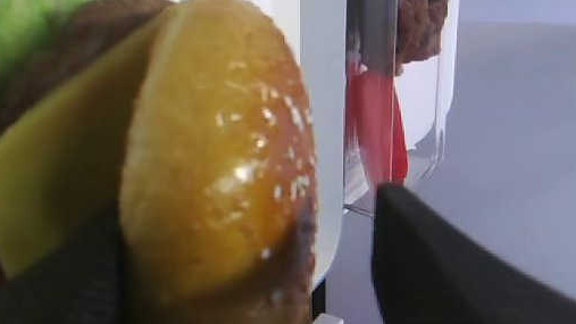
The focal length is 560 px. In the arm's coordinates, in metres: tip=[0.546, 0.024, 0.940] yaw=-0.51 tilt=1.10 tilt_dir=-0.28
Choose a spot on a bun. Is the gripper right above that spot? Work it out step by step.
Bun: at (218, 196)
Spot straight below the gripper: (266, 247)
Gap right in the image: about -0.026 m
Gap up in the image: about 0.020 m
Image right, in the arm's axes = (cos(yaw), sin(yaw)) = (cos(-0.51), sin(-0.51)) = (0.873, -0.488)
Image up, in the arm's axes = (-sin(yaw), cos(yaw)) = (0.488, 0.873)
Move = gap right * image right + gap up * image up = -0.026 * (0.873, -0.488) + 0.020 * (0.488, 0.873) = (-0.013, 0.030) m
New position = tip + move = (0.546, 0.024) + (-0.013, 0.030) = (0.533, 0.054) m
Distance to move = sqrt((-0.013)^2 + 0.030^2) = 0.033 m
Lined up (within 0.02 m)? 0.033 >= 0.02, so no
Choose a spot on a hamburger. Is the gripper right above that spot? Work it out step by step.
Hamburger: at (69, 96)
Spot straight below the gripper: (266, 247)
Gap right in the image: about -0.016 m
Gap up in the image: about 0.032 m
Image right, in the arm's axes = (cos(yaw), sin(yaw)) = (cos(-0.51), sin(-0.51)) = (0.873, -0.488)
Image up, in the arm's axes = (-sin(yaw), cos(yaw)) = (0.488, 0.873)
Move = gap right * image right + gap up * image up = -0.016 * (0.873, -0.488) + 0.032 * (0.488, 0.873) = (0.002, 0.036) m
New position = tip + move = (0.546, 0.024) + (0.002, 0.036) = (0.548, 0.060) m
Distance to move = sqrt(0.002^2 + 0.036^2) = 0.036 m
Lined up (within 0.02 m)? 0.036 >= 0.02, so no
